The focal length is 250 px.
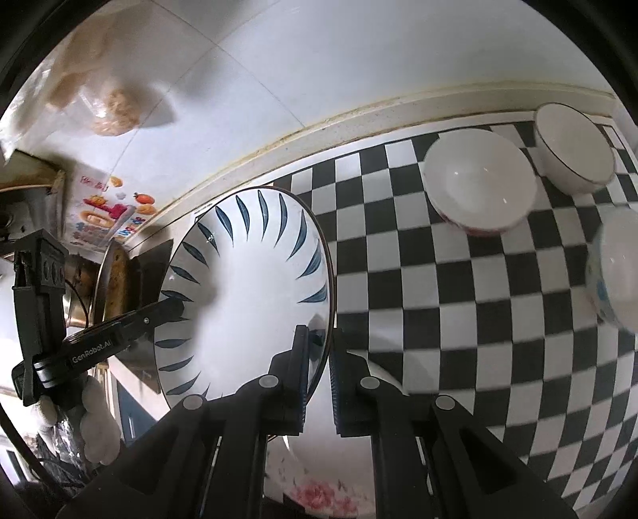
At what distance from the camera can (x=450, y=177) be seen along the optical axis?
226 millimetres

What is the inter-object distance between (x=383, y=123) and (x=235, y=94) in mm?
212

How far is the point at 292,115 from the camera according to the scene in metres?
0.308

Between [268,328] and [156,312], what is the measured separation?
4.13 inches

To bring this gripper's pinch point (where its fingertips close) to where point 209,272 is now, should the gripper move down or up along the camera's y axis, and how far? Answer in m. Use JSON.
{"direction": "up", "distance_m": 0.035}

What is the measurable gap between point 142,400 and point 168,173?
65.9 centimetres

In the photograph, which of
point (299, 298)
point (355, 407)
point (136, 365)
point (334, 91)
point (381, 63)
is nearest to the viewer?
point (355, 407)

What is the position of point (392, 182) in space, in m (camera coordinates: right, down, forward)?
(0.098, -0.112, 0.291)

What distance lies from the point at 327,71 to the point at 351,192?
0.552 ft

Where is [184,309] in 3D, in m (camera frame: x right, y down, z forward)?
(-0.113, 0.034, 0.190)

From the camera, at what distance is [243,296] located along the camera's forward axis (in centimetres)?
16.9

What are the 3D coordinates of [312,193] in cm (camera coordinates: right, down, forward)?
(-0.5, -11.4, 35.4)

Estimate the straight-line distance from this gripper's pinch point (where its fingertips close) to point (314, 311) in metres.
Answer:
0.016

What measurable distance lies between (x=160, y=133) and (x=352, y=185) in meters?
0.330

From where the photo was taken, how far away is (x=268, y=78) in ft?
0.778

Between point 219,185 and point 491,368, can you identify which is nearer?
point 491,368

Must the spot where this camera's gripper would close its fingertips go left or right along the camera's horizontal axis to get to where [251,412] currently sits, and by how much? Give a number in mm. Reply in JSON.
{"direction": "left", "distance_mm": 20}

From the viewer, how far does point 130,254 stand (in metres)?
0.821

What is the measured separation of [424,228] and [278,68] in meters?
0.262

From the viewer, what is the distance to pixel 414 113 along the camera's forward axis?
0.273 metres

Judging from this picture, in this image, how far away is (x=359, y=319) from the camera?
0.903ft

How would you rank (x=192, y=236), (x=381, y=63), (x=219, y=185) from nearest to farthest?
(x=192, y=236) → (x=381, y=63) → (x=219, y=185)

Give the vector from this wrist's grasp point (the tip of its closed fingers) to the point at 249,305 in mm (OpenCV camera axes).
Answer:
(-47, -12, 36)

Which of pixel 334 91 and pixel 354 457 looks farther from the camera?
pixel 334 91

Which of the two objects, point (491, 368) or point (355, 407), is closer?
point (355, 407)

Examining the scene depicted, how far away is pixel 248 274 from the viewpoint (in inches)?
6.56

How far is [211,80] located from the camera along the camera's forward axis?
8.86 inches
